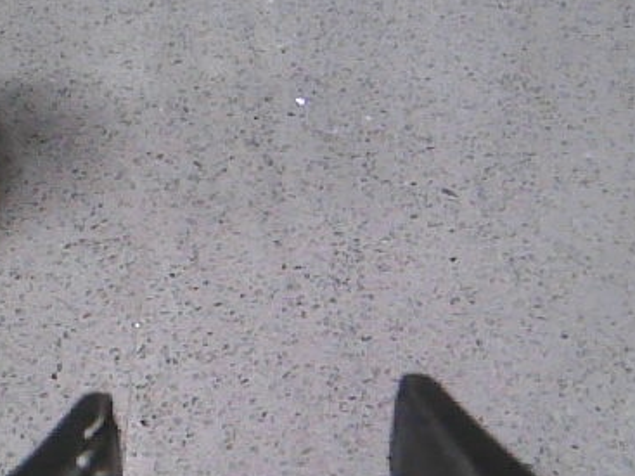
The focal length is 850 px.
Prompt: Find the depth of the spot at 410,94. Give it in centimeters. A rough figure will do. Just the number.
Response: 39

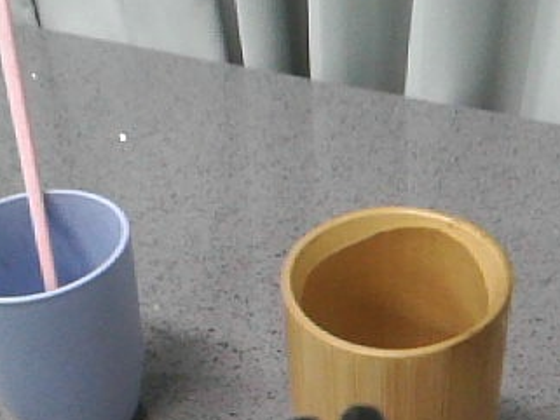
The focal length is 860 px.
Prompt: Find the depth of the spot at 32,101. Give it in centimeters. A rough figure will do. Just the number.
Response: 71

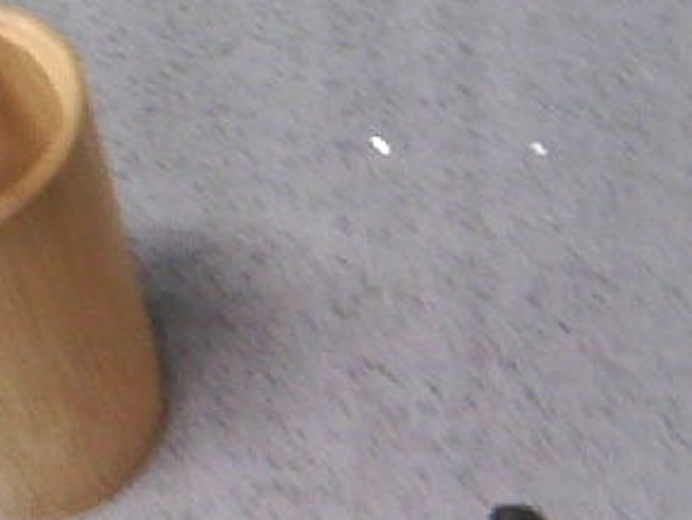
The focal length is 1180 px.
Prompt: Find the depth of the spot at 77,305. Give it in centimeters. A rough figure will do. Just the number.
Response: 28

